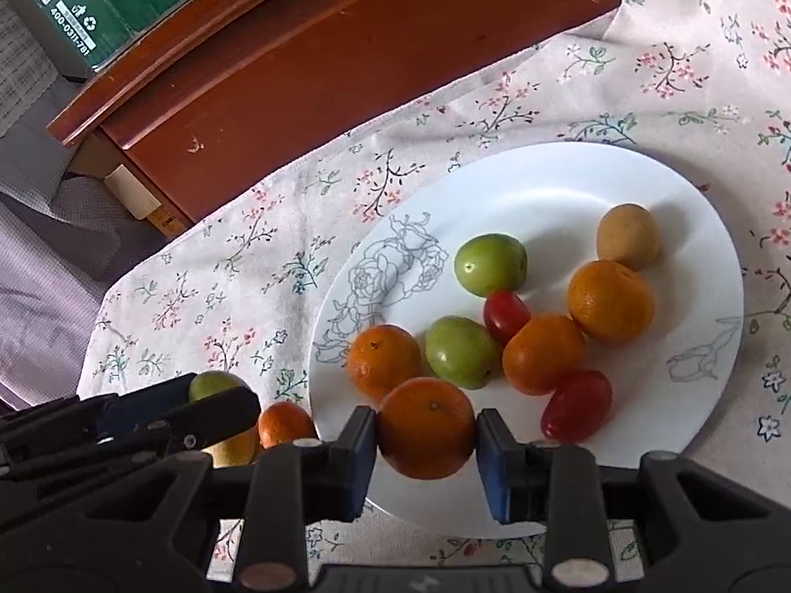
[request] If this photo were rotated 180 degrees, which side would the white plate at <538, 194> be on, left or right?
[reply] left
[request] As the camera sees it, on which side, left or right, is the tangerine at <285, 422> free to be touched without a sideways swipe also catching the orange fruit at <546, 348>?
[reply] left
